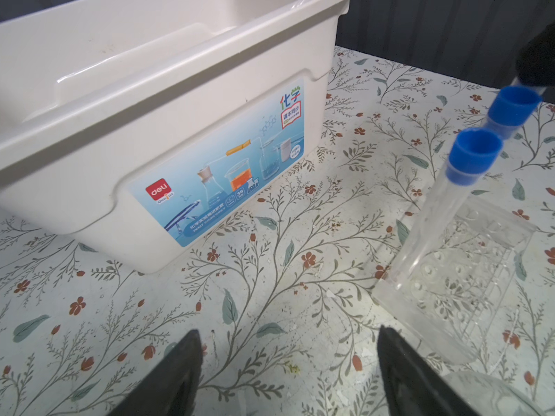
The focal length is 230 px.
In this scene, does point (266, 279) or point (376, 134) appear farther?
point (376, 134)

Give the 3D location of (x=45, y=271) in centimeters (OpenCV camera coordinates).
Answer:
(-26.4, 6.8, 28.2)

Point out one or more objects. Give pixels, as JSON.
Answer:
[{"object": "clear rack", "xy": [461, 270]}]

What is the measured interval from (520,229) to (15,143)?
1.278 feet

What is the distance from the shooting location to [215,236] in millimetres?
277

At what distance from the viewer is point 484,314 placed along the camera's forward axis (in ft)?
0.633

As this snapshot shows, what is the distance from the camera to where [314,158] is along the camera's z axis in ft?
1.072

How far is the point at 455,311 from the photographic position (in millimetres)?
197

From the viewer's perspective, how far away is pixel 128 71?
12.00 inches

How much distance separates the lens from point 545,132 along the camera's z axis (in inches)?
11.59

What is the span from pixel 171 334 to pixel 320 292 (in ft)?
0.472

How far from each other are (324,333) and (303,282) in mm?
47

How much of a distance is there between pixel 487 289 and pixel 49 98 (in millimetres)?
489

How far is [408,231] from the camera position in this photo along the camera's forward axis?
24.6cm

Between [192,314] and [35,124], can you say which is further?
[192,314]

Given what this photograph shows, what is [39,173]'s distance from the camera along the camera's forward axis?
0.134 m

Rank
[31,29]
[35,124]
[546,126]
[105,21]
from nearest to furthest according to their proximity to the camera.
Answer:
[35,124] < [31,29] < [105,21] < [546,126]

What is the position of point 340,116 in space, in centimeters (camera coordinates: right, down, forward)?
(10.3, -13.9, 37.2)
